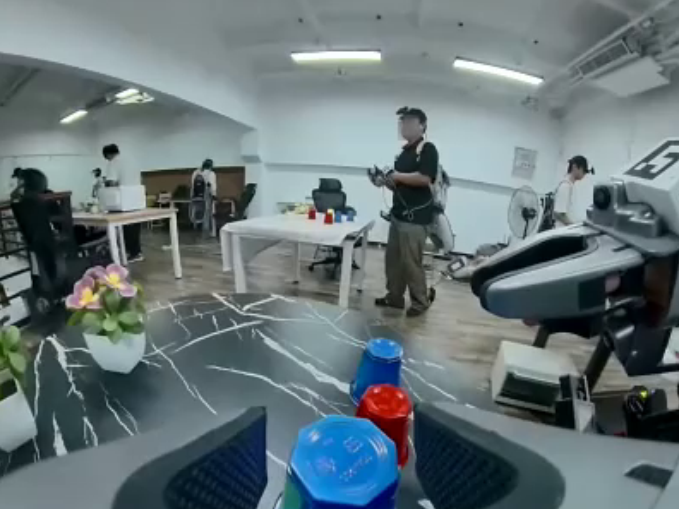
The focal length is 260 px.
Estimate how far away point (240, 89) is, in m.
3.46
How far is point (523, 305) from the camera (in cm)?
14.1
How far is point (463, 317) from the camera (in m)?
2.27
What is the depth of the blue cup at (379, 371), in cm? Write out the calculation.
Physical size ≈ 5.4 cm
Endpoints: (356, 370), (399, 372)
Size in the image = √((399 − 356)² + (372 − 370)²) = 43 px
Depth = focal length × physical size ÷ size in the image = 260 × 5.4 ÷ 43 = 32.7 cm
